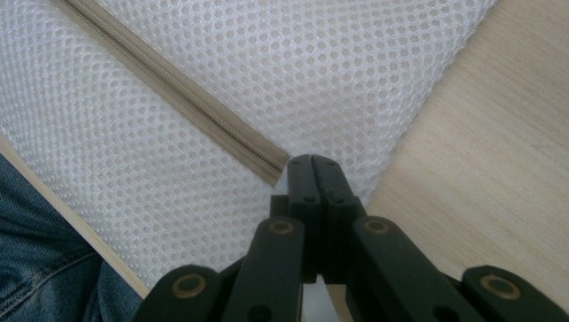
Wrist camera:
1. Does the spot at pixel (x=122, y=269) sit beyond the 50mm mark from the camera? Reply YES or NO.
YES
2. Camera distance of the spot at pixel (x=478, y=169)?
104mm
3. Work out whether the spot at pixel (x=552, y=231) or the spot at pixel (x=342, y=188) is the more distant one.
the spot at pixel (x=552, y=231)
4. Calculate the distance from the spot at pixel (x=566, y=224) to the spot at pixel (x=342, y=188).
86mm
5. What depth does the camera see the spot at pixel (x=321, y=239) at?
72mm
